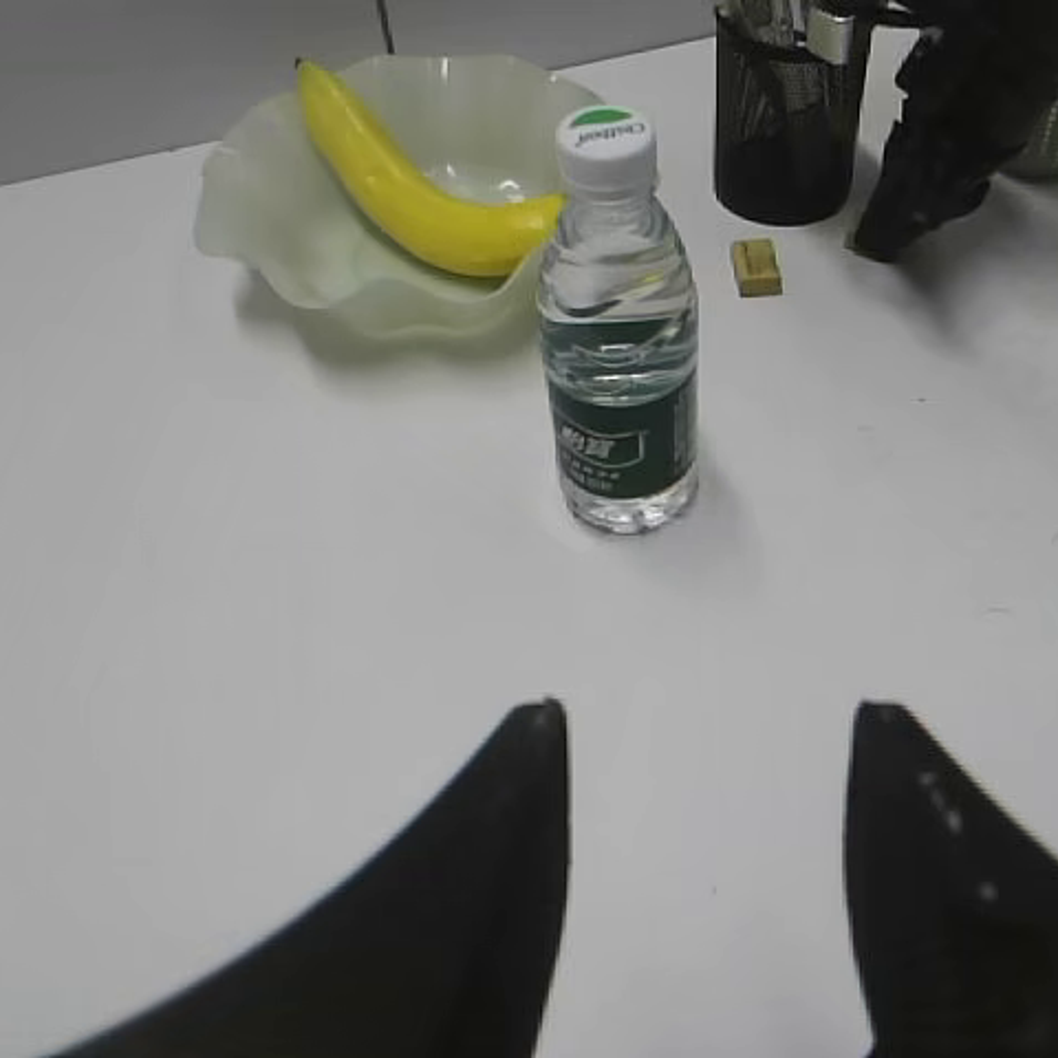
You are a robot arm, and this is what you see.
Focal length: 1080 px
> Could you tell me whether the bottle at pixel (620,353) would fit into a gap 2.3 cm wide?
Nope.
